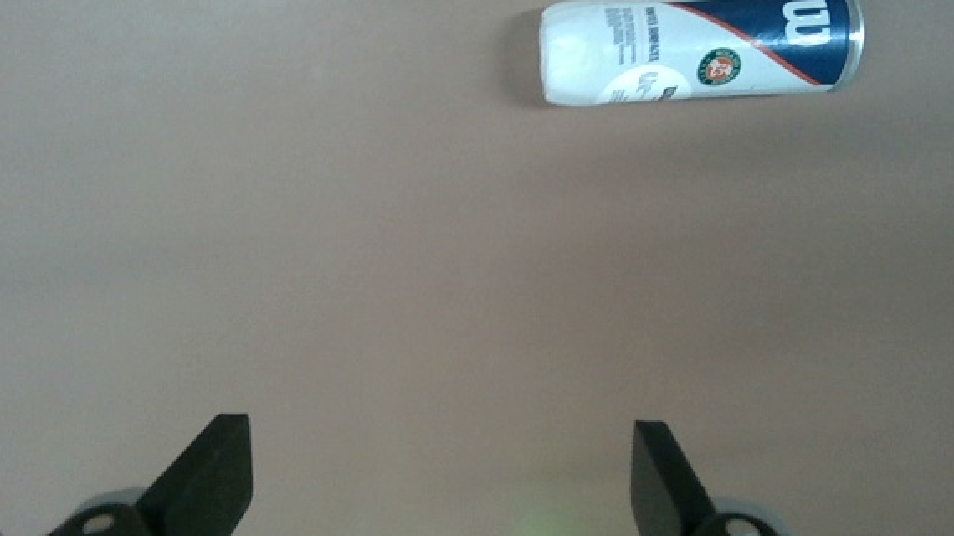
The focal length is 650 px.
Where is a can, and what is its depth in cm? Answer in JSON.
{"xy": [755, 44], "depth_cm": 43.9}
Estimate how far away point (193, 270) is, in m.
0.562
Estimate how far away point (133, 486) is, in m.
0.632
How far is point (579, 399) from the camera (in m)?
0.604
